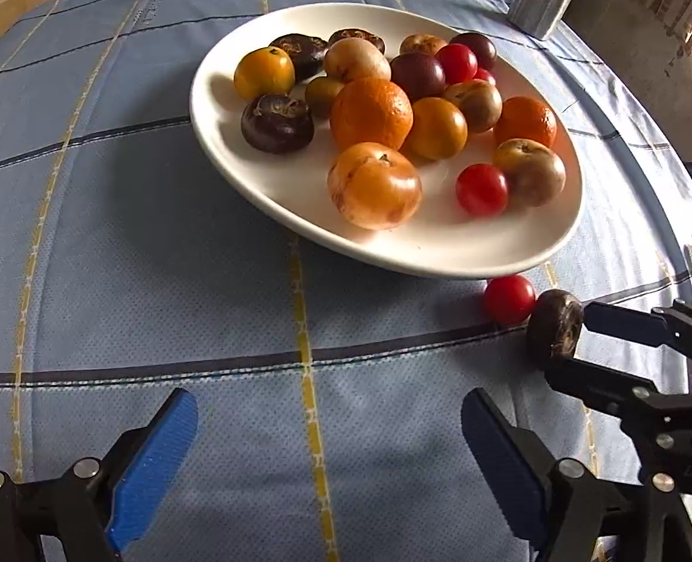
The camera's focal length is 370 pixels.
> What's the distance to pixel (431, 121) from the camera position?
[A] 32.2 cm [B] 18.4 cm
B
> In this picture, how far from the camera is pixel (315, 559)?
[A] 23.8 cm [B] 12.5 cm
B
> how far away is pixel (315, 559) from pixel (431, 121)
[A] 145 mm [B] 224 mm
B
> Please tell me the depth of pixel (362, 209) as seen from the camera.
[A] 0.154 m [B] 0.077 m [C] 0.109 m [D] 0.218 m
A
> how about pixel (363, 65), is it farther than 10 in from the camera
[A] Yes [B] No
B
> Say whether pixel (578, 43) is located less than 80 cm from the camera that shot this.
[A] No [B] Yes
B
